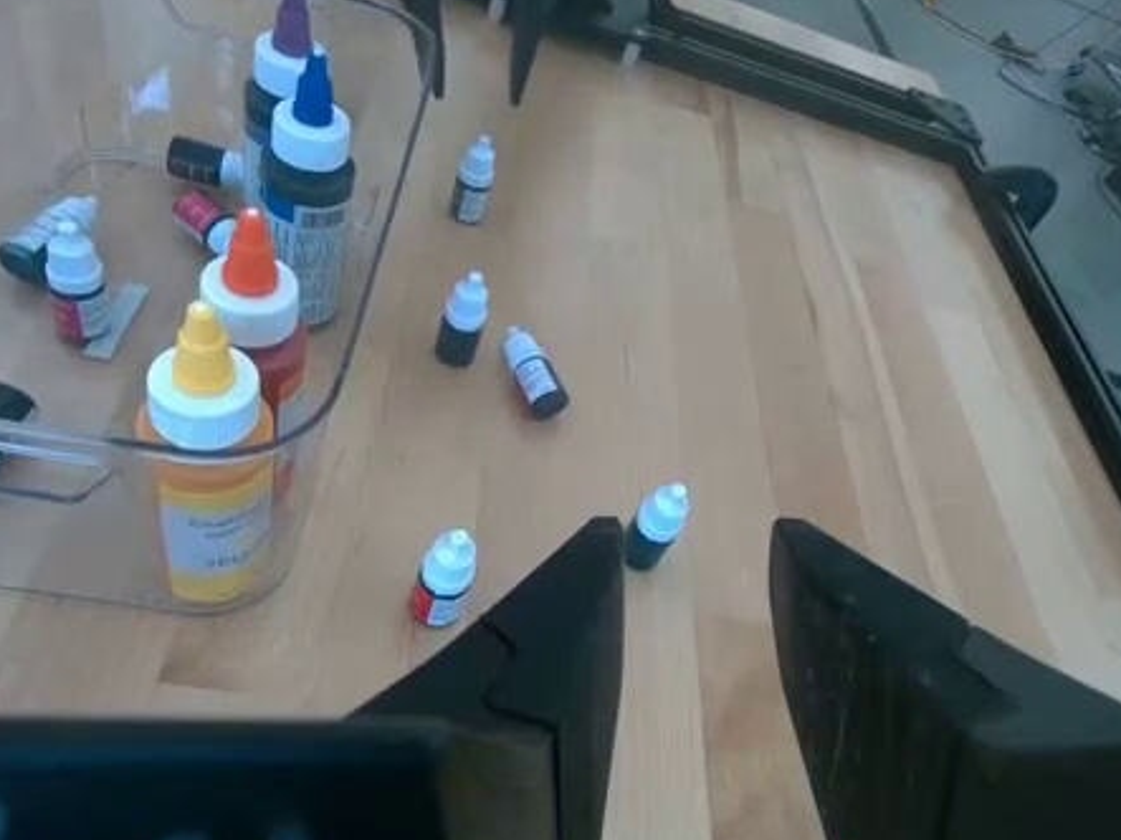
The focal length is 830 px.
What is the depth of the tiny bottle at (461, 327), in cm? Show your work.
Physical size ~ 4.4 cm
Endpoints: (452, 366), (475, 273)
Apparent size = sqrt((475 - 452)**2 + (366 - 273)**2) = 96 px
Distance from the camera = focal length * physical size / apparent size = 830 * 4.4 / 96 = 38.0 cm
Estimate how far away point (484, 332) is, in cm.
39.6
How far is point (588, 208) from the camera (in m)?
0.49
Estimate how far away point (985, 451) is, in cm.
47.3
